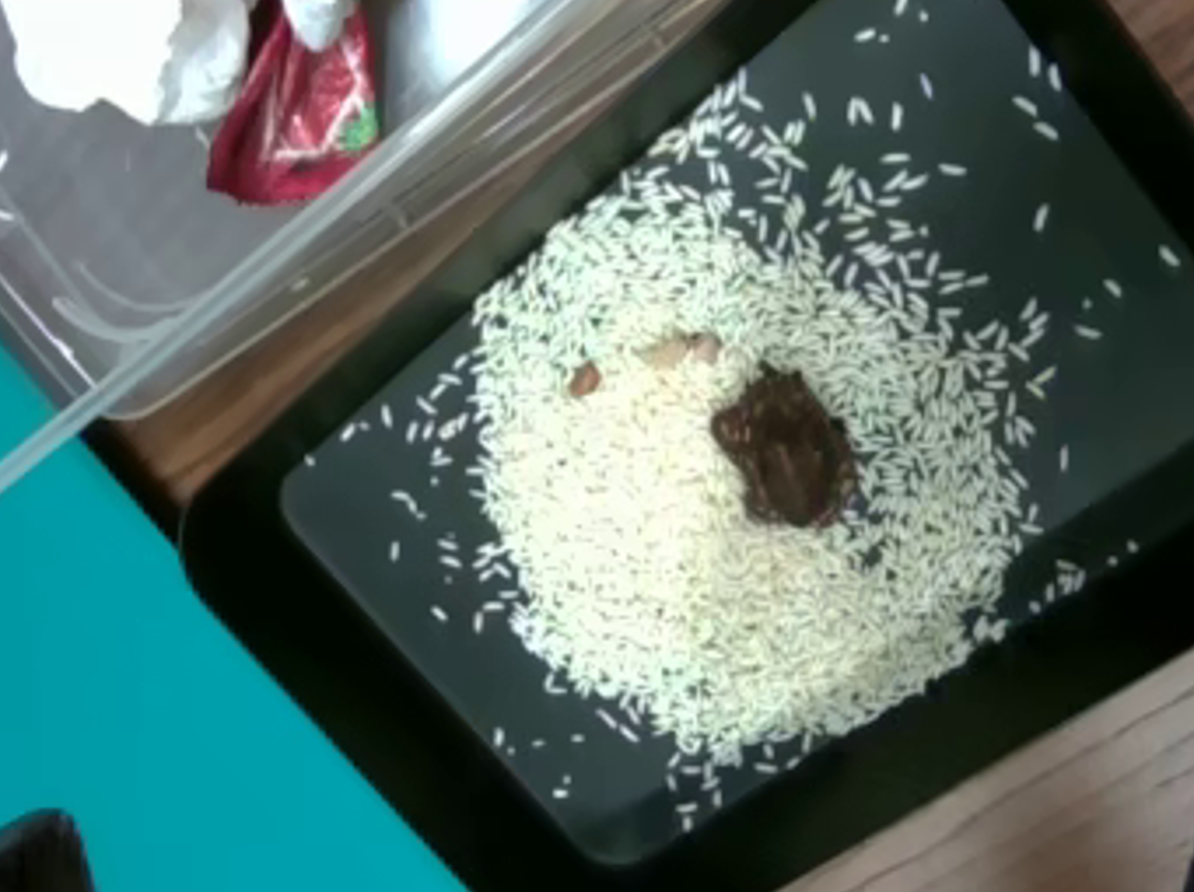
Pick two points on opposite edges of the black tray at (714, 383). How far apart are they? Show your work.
Actual size ≈ 19.5 cm
Edges: (557, 170), (994, 761)
Apparent size = sqrt((994 - 557)^2 + (761 - 170)^2) = 735 px
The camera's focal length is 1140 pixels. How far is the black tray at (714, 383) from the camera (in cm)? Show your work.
Depth = focal length * actual size / apparent size = 1140 * 19.5 / 735 = 30.2 cm
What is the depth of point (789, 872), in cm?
31.7
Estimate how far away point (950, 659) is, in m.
0.33
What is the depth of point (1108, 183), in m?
0.28
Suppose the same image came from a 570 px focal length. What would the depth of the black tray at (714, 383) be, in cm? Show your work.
Depth = focal length * actual size / apparent size = 570 * 19.5 / 735 = 15.1 cm
